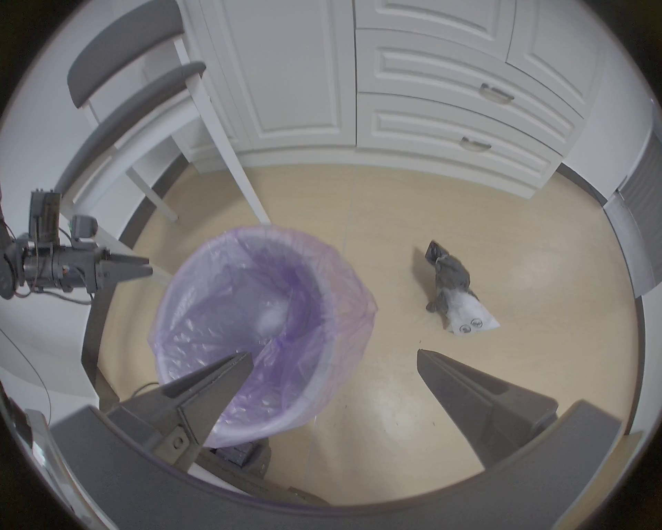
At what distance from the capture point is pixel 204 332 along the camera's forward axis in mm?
209

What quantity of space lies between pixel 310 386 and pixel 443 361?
10.9 centimetres

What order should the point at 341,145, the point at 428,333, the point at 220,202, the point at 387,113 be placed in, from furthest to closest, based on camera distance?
the point at 220,202 → the point at 341,145 → the point at 387,113 → the point at 428,333

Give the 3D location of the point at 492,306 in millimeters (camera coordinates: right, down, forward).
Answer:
(417, 107, 356)

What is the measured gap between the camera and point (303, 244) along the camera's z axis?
7.41 inches

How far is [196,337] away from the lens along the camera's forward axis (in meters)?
0.196

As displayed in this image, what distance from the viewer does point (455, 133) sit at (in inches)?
15.95

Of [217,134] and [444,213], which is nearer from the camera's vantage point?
[217,134]

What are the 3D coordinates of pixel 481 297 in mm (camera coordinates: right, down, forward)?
(385, 83, 371)

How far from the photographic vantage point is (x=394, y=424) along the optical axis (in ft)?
0.913

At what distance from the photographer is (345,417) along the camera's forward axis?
0.296m

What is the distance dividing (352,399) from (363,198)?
545 mm

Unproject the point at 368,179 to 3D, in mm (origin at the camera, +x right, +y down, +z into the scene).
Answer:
(133, -299, 584)

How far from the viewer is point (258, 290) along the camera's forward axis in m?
0.263

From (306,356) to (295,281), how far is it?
0.100 m

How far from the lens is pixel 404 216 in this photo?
0.501 meters

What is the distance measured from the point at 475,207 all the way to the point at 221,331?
779 millimetres

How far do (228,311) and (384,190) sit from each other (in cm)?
55.4

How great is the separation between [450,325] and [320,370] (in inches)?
13.28

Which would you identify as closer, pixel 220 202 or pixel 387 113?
pixel 387 113

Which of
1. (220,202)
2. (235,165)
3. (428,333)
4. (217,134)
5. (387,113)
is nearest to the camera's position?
(217,134)

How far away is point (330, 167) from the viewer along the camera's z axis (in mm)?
632

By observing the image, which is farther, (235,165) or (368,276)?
(368,276)
